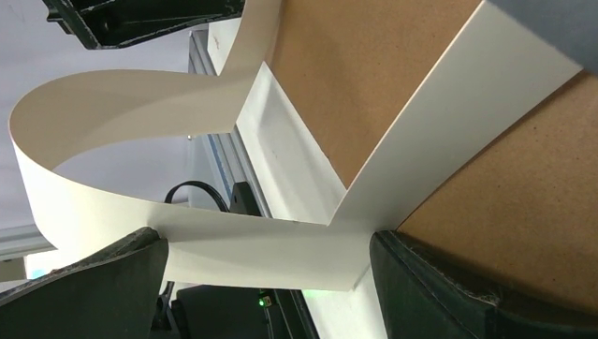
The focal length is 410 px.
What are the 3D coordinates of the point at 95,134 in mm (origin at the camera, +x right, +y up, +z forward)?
(-103, 18, 200)

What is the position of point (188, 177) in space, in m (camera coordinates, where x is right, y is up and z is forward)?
(-0.155, -0.011, 0.562)

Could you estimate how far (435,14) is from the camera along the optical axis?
0.393 ft

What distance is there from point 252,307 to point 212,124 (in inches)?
4.68

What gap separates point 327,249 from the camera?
0.480 ft

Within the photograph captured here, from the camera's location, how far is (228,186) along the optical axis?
0.363 metres

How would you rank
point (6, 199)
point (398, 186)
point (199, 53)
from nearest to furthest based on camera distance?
point (398, 186) → point (199, 53) → point (6, 199)

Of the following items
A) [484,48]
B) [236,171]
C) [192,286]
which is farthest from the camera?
[236,171]

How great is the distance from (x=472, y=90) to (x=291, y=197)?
158 millimetres

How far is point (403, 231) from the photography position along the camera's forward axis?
145 mm

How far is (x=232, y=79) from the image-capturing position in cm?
23.8

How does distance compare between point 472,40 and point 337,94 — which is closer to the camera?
point 472,40

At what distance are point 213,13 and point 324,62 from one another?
6.3cm

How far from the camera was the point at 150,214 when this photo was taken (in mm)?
126

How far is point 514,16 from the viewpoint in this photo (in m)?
0.084

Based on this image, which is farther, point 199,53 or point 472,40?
point 199,53

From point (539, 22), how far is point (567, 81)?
0.015 meters

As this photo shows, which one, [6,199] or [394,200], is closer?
[394,200]

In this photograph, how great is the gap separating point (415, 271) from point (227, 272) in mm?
69

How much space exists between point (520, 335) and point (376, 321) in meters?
0.117

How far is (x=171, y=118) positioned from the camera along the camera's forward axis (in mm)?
229

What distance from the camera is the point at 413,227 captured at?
0.141 meters

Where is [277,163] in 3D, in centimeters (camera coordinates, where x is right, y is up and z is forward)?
(-1.4, 0.4, 25.8)
